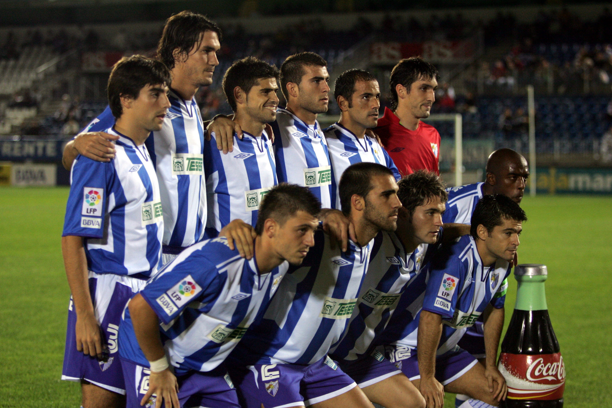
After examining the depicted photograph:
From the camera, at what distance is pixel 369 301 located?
6.62m

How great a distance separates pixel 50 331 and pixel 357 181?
635cm

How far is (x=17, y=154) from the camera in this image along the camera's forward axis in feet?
156

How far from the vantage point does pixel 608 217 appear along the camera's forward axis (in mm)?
30141

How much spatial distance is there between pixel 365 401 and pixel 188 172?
1427mm

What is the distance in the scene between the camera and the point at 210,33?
6.72m

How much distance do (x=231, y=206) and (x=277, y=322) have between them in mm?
1158

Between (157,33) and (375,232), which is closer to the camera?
(375,232)

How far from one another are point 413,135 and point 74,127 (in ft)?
144

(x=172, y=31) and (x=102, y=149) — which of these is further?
(x=172, y=31)

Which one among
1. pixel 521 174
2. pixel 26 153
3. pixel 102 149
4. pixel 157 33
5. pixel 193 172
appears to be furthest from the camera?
pixel 157 33

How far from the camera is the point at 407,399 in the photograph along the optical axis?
21.3 ft

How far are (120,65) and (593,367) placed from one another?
5685mm

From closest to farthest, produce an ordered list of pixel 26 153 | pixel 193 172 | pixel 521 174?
pixel 193 172
pixel 521 174
pixel 26 153

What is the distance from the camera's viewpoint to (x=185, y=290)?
4977 mm

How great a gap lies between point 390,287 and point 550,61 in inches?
1828

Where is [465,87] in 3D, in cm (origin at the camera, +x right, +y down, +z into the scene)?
(614, -450, 5009)

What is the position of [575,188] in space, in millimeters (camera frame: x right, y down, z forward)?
(8771, -503, 42344)

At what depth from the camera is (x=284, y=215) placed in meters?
5.16

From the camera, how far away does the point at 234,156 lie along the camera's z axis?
6.92 meters

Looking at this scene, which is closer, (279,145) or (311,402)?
(311,402)

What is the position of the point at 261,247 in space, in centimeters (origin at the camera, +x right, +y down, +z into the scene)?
(-18, 17, 520)

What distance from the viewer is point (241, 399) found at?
6094 mm
